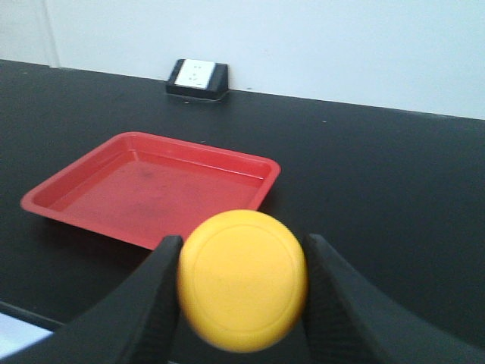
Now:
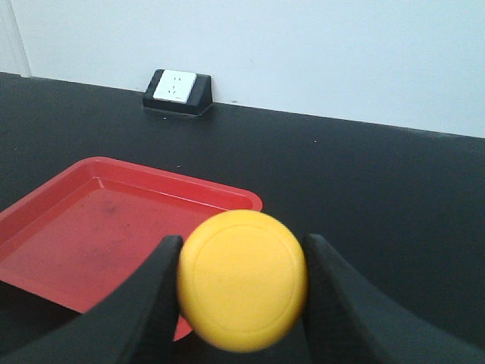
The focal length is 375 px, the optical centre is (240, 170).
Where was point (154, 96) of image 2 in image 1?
[176, 83]
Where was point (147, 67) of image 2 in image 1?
[169, 58]
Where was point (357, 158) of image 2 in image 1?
[362, 136]
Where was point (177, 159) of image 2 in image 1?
[201, 136]
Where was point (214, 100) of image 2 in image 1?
[231, 87]
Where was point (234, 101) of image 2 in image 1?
[249, 88]
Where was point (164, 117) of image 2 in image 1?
[186, 102]
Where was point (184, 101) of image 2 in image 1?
[204, 87]
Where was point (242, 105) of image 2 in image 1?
[257, 92]
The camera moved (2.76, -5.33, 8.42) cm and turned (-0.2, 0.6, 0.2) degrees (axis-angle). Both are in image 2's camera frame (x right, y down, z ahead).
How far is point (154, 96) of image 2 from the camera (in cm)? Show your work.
Same point in image 1: (176, 83)
Lens distortion: small
Corrected for the turn = (176, 83) rotated by (0.2, -0.6, -0.2) degrees = (172, 82)
Parallax in x = 172 - 154 = 18 px
Pixels from centre = 172 - 240 = -68 px
Depth = (focal length · move right - pixels from centre · move ahead) / parallax = (375 · 2.76 - (-68) · 8.42) / 18 = (1035 - (-572.56)) / 18 = 1607.56 / 18 = 89.3 cm
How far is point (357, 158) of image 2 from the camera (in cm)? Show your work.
Same point in image 1: (362, 136)
Lens distortion: small
Corrected for the turn = (362, 136) rotated by (0.2, -0.6, -0.2) degrees = (358, 134)
Parallax in y = 134 - 158 = -24 px
Pixels from centre = 134 - 170 = -36 px
Depth = (focal length · move down - pixels from centre · move ahead) / parallax = (375 · (-5.33) - (-36) · 8.42) / (-24) = (-1998.75 - (-303.12)) / (-24) = -1695.63 / (-24) = 70.7 cm
